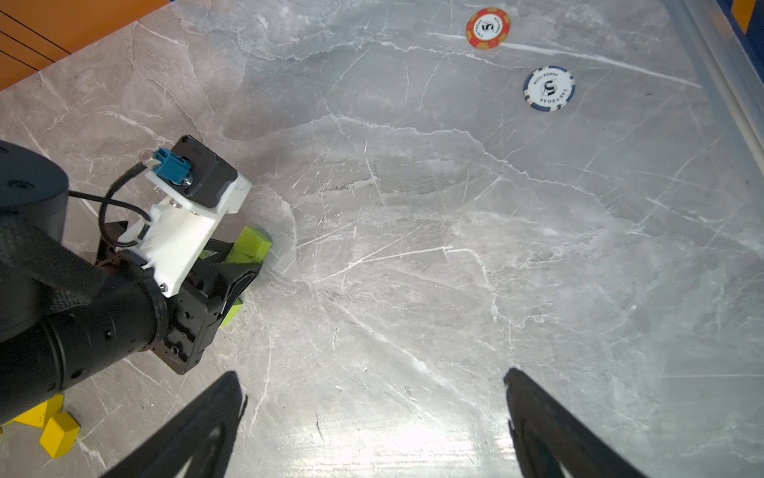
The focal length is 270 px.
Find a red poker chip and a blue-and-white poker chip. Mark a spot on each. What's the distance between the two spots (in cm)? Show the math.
Red poker chip: pixel (489, 24), depth ≈ 26.4 cm
Blue-and-white poker chip: pixel (550, 83), depth ≈ 24.1 cm
Offset across the image ≈ 8.1 cm
Depth offset = 26.4 − 24.1 = 2.3 cm
Total distance = √(offset across the image² + depth offset²) = √(8.1² + 2.3²) = 8.4 cm
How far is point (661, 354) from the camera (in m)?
0.196
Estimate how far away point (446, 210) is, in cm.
24.9
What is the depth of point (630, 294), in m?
0.206
